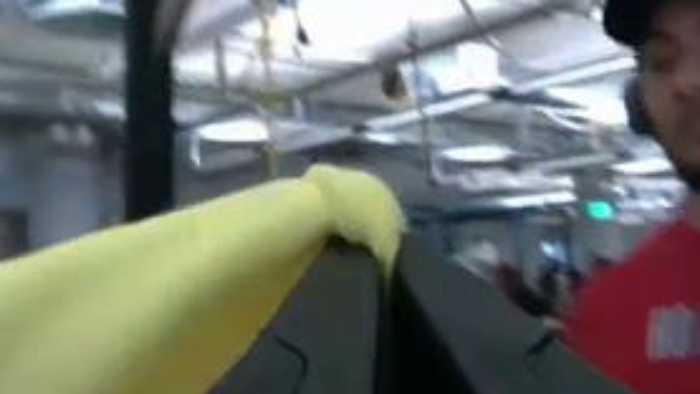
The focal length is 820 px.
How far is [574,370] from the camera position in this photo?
0.232 feet

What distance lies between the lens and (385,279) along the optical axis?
0.308ft

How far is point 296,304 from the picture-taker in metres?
0.08

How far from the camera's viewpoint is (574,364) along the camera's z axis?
0.07m

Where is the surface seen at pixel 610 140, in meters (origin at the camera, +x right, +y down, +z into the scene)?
(1.562, -0.348, 4.948)

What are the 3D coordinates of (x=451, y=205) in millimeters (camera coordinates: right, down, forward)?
(595, 45, 4893)

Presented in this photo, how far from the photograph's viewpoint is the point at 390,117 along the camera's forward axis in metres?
4.97

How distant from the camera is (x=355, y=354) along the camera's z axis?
7.2 cm

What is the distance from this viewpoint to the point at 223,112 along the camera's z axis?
4660 millimetres

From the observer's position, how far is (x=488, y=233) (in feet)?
15.97

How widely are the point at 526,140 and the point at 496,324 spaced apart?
499.3cm

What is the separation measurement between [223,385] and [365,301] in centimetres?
2.1

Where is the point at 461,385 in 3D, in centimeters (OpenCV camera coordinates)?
(1.0, 1.6, 7.3)

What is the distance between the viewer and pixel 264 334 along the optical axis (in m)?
0.08
